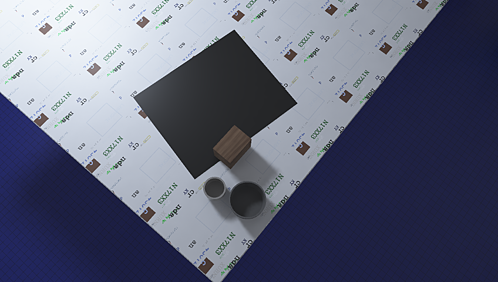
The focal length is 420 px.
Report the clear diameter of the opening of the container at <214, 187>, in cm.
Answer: 4.2
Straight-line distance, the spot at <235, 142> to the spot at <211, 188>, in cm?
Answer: 12.0
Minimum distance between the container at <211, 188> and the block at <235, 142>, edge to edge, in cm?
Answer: 3.5
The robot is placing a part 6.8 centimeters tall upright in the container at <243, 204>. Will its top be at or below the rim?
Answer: No.
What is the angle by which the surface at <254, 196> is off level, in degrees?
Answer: 0
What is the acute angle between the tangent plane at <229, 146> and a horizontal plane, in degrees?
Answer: 0
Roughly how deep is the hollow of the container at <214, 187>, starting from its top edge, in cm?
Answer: 2.8
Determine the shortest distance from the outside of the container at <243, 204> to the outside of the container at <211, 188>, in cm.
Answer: 1.1
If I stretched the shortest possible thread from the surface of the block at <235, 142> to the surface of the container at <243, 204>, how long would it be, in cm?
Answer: 4.3
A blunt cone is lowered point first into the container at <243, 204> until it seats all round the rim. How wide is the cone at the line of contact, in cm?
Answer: 7.5
